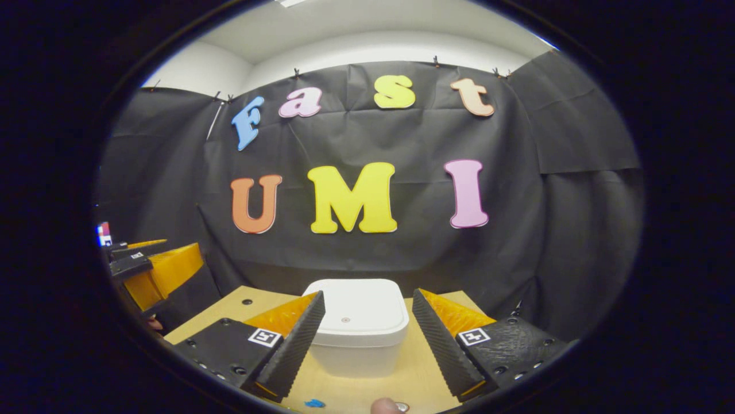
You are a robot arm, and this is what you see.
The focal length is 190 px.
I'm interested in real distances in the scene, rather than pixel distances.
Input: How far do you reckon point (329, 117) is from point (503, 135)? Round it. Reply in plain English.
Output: Close to 75 cm.
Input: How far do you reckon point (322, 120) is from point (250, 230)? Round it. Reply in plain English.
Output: Close to 63 cm.
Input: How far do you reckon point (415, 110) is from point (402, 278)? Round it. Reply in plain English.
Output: Close to 77 cm.
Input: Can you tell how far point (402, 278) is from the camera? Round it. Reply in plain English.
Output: That's 69 cm.
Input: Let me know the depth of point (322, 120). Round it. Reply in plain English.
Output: The depth is 66 cm.
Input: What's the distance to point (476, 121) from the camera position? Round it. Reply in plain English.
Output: It's 56 cm away.
